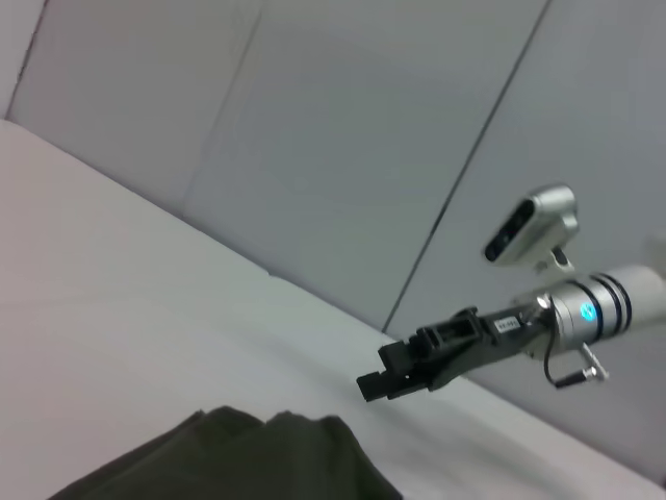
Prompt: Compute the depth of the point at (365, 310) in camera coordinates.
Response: About 89.4 centimetres.

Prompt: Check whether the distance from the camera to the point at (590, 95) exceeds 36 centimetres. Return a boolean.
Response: True

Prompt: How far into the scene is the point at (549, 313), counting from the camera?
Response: About 51.4 centimetres.

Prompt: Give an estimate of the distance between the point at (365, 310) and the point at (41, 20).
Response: About 72.3 centimetres.

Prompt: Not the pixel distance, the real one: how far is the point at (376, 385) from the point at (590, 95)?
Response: About 47.9 centimetres.

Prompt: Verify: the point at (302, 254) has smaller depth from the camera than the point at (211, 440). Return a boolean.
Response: False

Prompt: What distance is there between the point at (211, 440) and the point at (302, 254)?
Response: About 50.4 centimetres.

